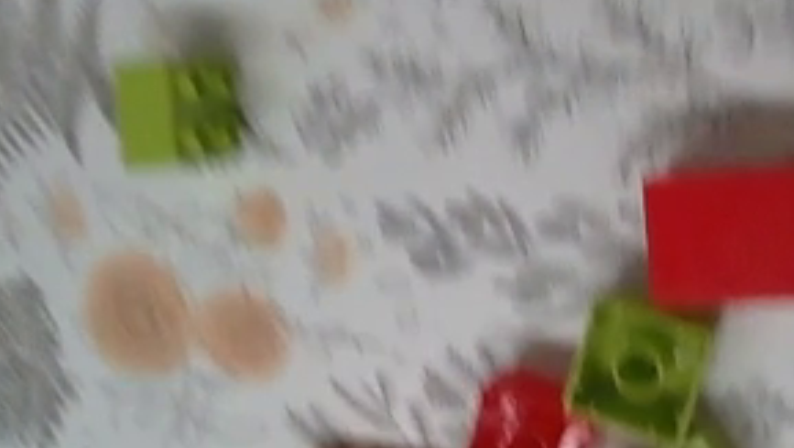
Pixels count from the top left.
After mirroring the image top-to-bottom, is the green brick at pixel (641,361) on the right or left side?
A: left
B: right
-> B
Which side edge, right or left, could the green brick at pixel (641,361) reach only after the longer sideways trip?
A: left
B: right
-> A
